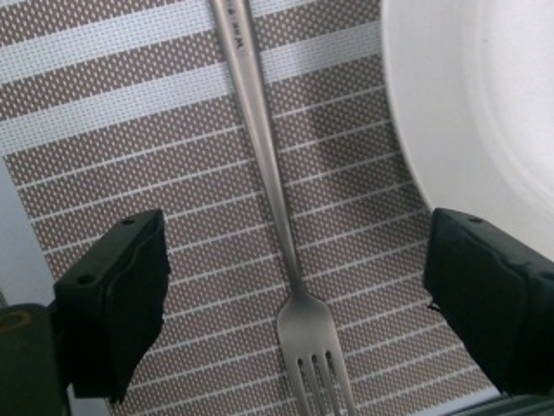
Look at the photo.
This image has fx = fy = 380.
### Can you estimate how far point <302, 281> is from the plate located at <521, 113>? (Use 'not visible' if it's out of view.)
11 centimeters

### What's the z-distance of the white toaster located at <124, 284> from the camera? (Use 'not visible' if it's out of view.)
not visible

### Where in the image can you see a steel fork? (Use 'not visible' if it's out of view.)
<267, 165>

